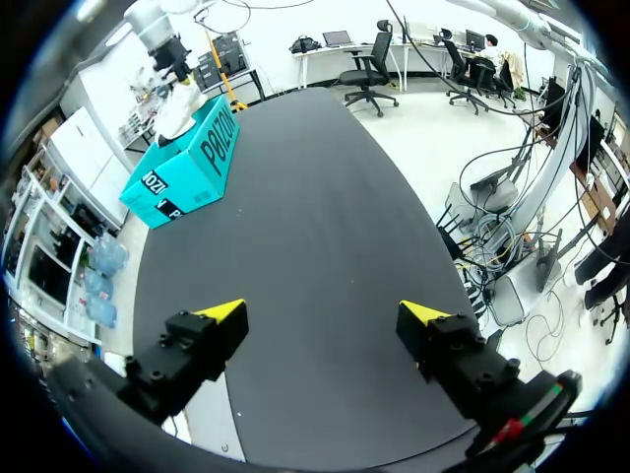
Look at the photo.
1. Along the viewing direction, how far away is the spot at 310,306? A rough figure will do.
292 millimeters.
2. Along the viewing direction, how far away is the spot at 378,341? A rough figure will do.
246 millimeters.
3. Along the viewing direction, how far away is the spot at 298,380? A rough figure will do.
233 millimeters.
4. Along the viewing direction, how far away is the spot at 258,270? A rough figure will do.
340 millimeters.
